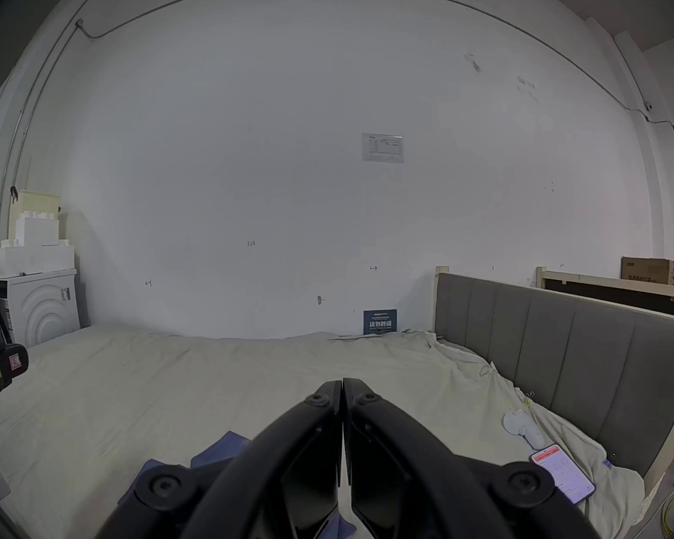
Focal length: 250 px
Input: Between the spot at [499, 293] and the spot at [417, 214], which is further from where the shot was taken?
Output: spot at [417, 214]
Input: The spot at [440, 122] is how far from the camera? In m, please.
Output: 1.23
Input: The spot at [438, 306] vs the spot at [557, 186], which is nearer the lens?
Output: spot at [438, 306]
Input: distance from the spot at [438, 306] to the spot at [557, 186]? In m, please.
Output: 1.41
